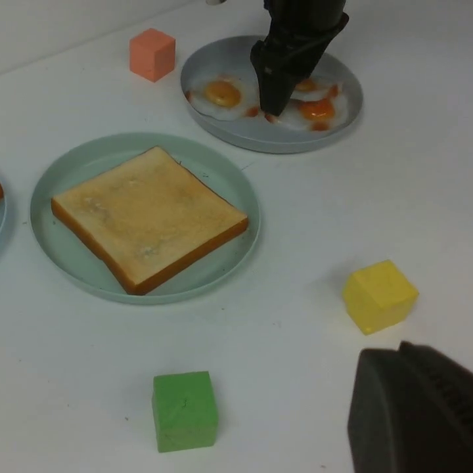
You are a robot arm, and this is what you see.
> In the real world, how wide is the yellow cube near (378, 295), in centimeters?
roughly 4.7 centimeters
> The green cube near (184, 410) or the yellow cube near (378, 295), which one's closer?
the green cube
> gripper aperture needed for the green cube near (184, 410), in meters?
roughly 0.037 meters
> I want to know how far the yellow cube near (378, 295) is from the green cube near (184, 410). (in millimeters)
roughly 164 millimeters
